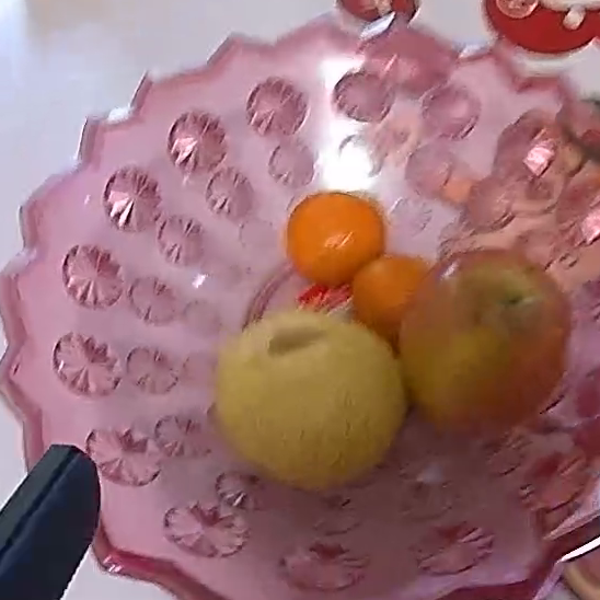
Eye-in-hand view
Judging by the photo, is the orange at (332, 233) more to the left or more to the right than the pink-red patterned tray at (149, 253)?
Answer: Right.
If the fingers spread to 2 cm, is the orange at (332, 233) too wide for them?
Answer: Yes.
